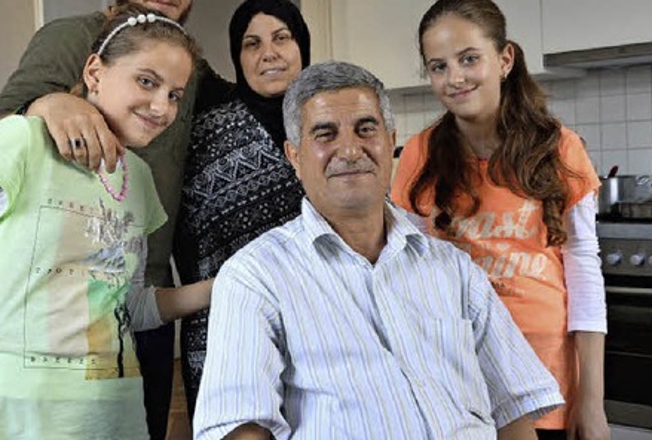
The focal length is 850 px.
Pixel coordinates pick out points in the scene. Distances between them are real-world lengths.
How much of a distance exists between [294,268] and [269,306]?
0.08 meters

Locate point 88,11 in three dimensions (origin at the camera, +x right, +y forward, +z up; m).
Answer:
(-1.09, 3.87, 0.96)

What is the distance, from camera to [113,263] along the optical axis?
1359mm

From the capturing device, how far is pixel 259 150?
1.81m

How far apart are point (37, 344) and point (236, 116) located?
769 mm

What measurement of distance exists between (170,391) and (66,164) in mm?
744

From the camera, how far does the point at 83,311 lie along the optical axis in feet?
4.23

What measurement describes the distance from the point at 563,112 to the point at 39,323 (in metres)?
2.85

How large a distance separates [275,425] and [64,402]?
1.04 feet

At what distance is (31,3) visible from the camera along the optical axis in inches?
163

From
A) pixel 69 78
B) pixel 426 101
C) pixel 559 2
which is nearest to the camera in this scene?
pixel 69 78

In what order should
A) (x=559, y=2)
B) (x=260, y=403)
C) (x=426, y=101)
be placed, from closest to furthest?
(x=260, y=403) < (x=559, y=2) < (x=426, y=101)

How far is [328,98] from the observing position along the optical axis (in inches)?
54.9

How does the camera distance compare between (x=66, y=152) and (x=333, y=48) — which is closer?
(x=66, y=152)

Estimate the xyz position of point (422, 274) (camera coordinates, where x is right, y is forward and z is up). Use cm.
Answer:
(15, 137, -9)

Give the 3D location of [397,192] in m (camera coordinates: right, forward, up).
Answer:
(0.15, 1.84, 0.06)

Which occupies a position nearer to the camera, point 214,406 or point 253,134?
point 214,406

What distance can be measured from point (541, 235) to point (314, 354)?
639 millimetres

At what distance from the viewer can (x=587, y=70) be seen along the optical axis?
3526 mm

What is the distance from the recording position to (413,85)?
3678 millimetres

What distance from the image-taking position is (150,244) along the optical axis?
1770 mm

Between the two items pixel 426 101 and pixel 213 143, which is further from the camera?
pixel 426 101

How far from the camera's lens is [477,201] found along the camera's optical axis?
169 cm
